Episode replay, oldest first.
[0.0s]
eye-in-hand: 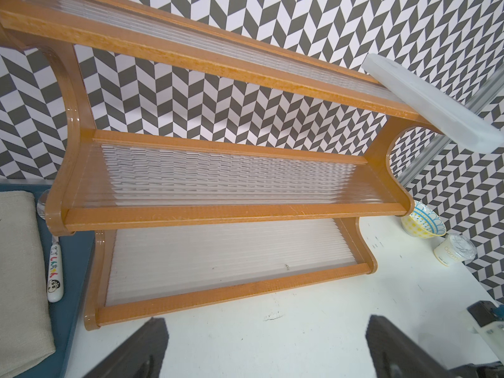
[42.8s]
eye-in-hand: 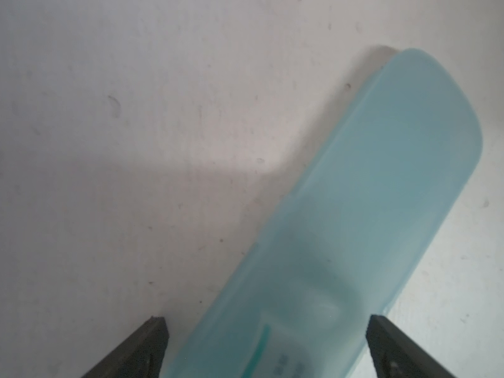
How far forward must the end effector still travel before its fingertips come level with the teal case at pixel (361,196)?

~4.6 centimetres

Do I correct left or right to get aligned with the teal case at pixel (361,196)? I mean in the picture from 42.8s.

Right

